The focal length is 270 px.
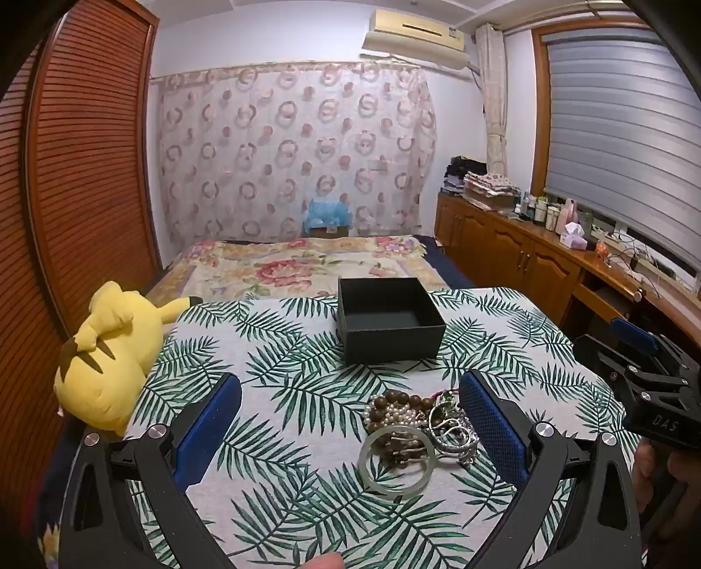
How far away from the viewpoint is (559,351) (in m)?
0.352

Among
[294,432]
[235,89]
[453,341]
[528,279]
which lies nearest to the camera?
[294,432]

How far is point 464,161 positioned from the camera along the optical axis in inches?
73.17

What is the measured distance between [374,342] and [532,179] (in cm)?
200.6

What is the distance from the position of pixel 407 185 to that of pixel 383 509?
7.424 ft

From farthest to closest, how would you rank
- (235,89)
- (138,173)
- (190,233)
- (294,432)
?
(190,233), (235,89), (138,173), (294,432)

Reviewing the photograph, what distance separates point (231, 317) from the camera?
16.16 inches

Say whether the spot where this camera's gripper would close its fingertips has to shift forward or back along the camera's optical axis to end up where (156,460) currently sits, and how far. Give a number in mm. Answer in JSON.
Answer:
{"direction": "back", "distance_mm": 82}

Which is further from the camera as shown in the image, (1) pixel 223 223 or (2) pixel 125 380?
(1) pixel 223 223

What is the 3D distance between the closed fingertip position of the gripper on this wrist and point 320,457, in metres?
0.157

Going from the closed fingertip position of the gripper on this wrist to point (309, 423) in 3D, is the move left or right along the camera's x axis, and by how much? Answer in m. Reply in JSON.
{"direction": "left", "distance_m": 0.043}

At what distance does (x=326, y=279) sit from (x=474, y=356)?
2.855 feet

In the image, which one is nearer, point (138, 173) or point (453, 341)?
point (453, 341)

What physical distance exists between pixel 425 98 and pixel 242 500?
2.507 metres

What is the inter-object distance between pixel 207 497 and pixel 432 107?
8.332ft

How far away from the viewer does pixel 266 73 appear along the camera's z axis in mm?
1448

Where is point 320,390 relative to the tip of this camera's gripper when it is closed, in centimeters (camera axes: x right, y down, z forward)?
(-3.5, 7.3, 17.2)

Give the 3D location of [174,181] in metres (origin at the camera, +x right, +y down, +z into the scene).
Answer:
(-1.428, -0.948, 1.700)

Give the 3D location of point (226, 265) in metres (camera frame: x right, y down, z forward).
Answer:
(-0.614, -0.160, 1.236)

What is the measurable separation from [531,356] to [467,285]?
87.1 cm

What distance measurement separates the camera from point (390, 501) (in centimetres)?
18.9

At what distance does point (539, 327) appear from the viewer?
407 millimetres

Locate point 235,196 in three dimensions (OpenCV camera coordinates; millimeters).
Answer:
(-911, -806, 1894)

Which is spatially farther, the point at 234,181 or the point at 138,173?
the point at 234,181

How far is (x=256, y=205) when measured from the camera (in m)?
1.970

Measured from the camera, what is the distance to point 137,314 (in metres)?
0.530

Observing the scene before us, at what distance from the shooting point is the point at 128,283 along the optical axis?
0.858 metres
